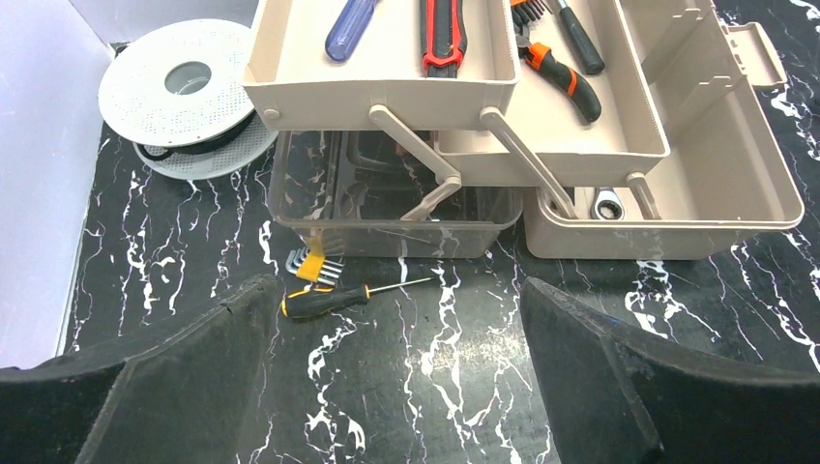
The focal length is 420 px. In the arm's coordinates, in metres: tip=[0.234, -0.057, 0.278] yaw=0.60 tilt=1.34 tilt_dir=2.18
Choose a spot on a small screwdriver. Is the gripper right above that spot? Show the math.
Small screwdriver: pixel (306, 304)
Going straight down, the gripper lands at: (403, 382)
Gap right in the picture ≈ -0.094 m
Gap up in the picture ≈ 0.068 m
Picture right, in the arm's axes = (cos(yaw), sin(yaw)) = (cos(0.60), sin(0.60)) = (0.825, 0.565)
Picture up, in the arm's axes = (-sin(yaw), cos(yaw)) = (-0.565, 0.825)
Move = gap right × picture right + gap up × picture up = -0.094 × (0.825, 0.565) + 0.068 × (-0.565, 0.825) = (-0.116, 0.003) m
New position = tip + move = (0.234, -0.057) + (-0.116, 0.003) = (0.118, -0.054) m
Length of the move = √((-0.116)² + 0.003²) = 0.116 m
Lined up (within 0.02 m)? 0.116 ≥ 0.02, so no
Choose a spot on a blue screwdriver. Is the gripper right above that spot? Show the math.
Blue screwdriver: pixel (336, 36)
Going straight down, the gripper lands at: (403, 382)
Gap right in the picture ≈ -0.047 m
Gap up in the picture ≈ 0.213 m
Picture right, in the arm's axes = (cos(yaw), sin(yaw)) = (cos(0.60), sin(0.60)) = (0.825, 0.565)
Picture up, in the arm's axes = (-sin(yaw), cos(yaw)) = (-0.565, 0.825)
Move = gap right × picture right + gap up × picture up = -0.047 × (0.825, 0.565) + 0.213 × (-0.565, 0.825) = (-0.159, 0.149) m
New position = tip + move = (0.234, -0.057) + (-0.159, 0.149) = (0.075, 0.092) m
Length of the move = √((-0.159)² + 0.149²) = 0.218 m
Lined up (within 0.02 m)? 0.218 ≥ 0.02, so no
